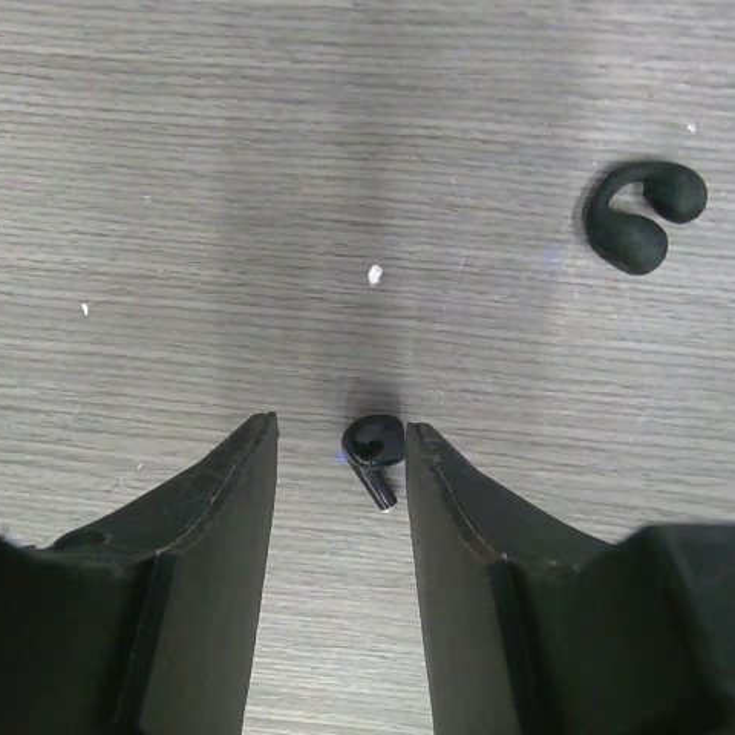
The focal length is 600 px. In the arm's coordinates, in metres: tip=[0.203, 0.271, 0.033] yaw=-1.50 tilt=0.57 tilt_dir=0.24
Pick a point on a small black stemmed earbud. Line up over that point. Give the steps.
Small black stemmed earbud: pixel (374, 454)
Going straight down, the gripper lands at: (347, 408)
Offset right in the picture ≈ 0.008 m
Offset up in the picture ≈ -0.010 m
Picture right, in the arm's axes = (cos(yaw), sin(yaw)) = (cos(-1.50), sin(-1.50)) = (0.071, -0.997)
Picture up, in the arm's axes = (-sin(yaw), cos(yaw)) = (0.997, 0.071)
Move = offset right · picture right + offset up · picture up = 0.008 · (0.071, -0.997) + (-0.010) · (0.997, 0.071) = (-0.009, -0.009) m
New position = tip + move = (0.203, 0.271) + (-0.009, -0.009) = (0.194, 0.262) m
Length of the move = √((-0.009)² + (-0.009)²) = 0.013 m
Lined up to begin with (within 0.02 m)? 0.013 < 0.02, so yes
